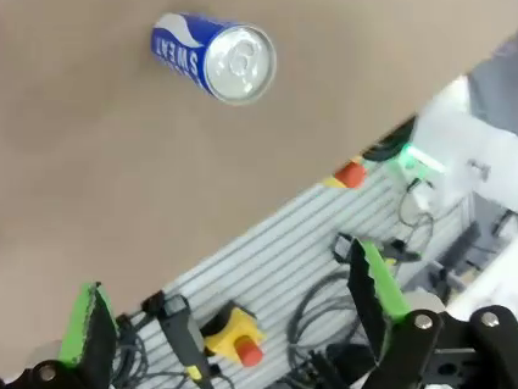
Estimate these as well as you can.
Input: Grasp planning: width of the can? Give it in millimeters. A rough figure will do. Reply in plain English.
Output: Somewhere near 47mm.
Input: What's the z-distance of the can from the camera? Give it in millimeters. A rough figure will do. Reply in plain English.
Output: Roughly 278mm from the viewpoint.
